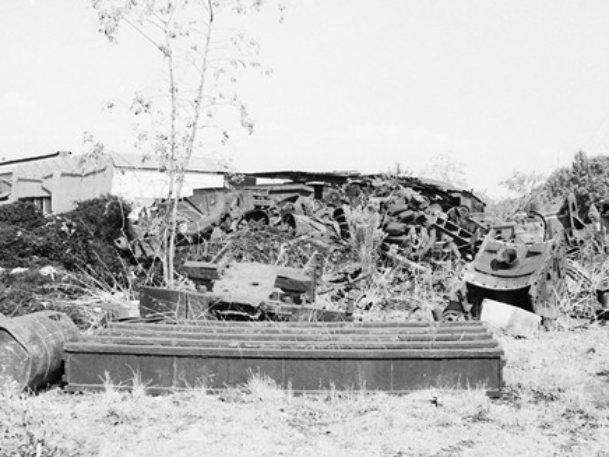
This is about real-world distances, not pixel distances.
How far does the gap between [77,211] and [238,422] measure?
852 centimetres

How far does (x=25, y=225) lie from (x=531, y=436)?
10604 millimetres

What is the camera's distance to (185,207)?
1360 cm

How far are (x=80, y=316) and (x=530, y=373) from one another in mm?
5302

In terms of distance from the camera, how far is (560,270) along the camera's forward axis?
37.8 feet

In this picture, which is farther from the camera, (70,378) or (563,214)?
(563,214)

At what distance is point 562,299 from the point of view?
11.3 meters

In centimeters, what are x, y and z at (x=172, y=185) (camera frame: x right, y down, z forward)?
(-187, -62, 1150)

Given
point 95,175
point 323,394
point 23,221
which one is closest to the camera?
point 323,394

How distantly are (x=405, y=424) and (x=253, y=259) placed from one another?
20.1ft

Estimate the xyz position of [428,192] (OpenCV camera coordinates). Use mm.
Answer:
(2360, -692, 14636)

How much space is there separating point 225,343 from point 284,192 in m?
8.18

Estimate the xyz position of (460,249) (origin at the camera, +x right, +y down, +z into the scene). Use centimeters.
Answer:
(268, 36, 1313)

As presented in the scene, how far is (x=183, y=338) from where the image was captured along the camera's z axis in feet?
24.0

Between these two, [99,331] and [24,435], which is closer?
[24,435]

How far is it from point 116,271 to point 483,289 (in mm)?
5383

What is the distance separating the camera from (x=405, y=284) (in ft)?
38.4

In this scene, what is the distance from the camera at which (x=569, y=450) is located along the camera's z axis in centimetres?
532

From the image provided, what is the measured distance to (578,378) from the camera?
750 centimetres

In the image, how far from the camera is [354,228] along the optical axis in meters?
12.3

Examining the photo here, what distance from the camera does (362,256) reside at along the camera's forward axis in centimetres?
1190

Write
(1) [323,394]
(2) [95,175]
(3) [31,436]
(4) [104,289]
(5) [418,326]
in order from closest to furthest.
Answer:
1. (3) [31,436]
2. (1) [323,394]
3. (5) [418,326]
4. (4) [104,289]
5. (2) [95,175]

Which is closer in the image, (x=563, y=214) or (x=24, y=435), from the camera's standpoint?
(x=24, y=435)
